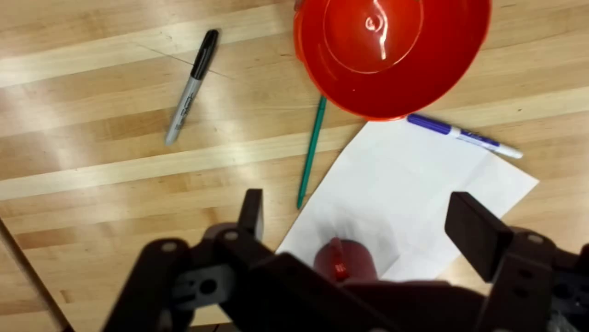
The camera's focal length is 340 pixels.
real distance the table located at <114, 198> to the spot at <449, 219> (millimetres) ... 403
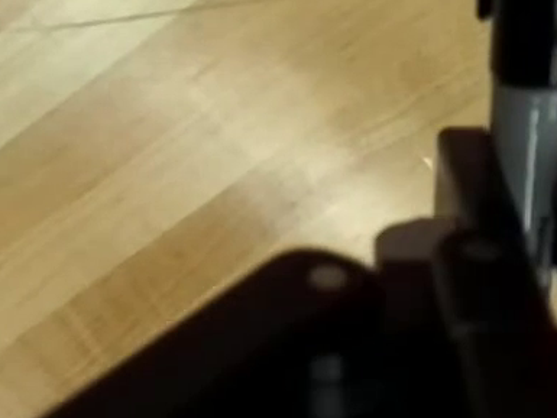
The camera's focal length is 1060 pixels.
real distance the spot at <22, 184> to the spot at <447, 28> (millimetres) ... 135
